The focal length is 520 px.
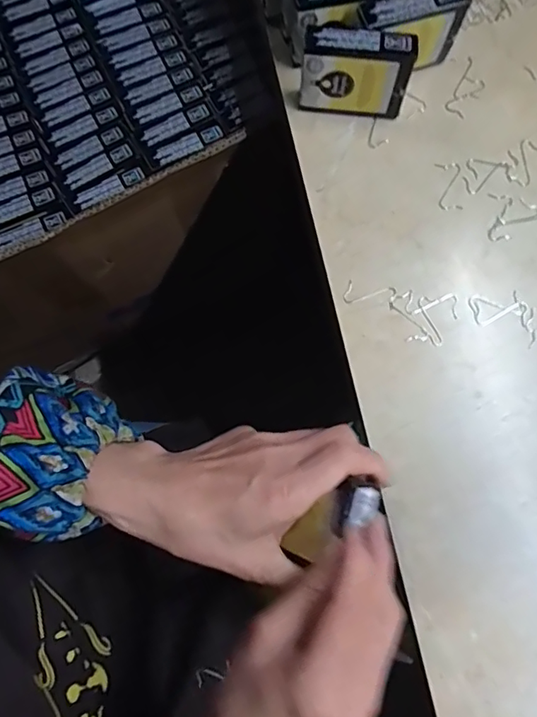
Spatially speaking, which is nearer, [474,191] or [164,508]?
[164,508]

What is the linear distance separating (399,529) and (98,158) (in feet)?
1.233

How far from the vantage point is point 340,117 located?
38.5 centimetres

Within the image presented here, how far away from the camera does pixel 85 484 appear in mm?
285

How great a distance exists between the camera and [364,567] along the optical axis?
26.3 centimetres

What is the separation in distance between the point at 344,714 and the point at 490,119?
0.389m

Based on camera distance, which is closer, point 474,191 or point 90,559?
point 474,191

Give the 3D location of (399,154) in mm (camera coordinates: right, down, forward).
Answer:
(96, -149, 381)

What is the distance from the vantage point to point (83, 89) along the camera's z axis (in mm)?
461

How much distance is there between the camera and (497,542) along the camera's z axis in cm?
32.4

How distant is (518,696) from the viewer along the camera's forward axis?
0.302 metres

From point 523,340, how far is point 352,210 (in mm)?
147

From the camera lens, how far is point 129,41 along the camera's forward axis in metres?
0.466

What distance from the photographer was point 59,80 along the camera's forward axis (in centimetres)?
46.2

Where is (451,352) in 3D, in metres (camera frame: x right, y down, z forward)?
(0.121, -0.004, 0.346)

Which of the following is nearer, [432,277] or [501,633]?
[501,633]

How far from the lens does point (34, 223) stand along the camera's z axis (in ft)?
1.441

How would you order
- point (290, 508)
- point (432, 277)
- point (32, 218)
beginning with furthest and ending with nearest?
point (32, 218)
point (432, 277)
point (290, 508)

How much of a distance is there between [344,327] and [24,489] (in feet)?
0.705

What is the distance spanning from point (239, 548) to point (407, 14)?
1.129 ft

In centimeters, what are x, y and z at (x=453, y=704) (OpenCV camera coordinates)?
(10.7, 20.0, 30.2)

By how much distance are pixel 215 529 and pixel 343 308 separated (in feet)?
0.546

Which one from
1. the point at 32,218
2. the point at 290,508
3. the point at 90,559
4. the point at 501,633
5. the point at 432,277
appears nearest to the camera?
the point at 290,508
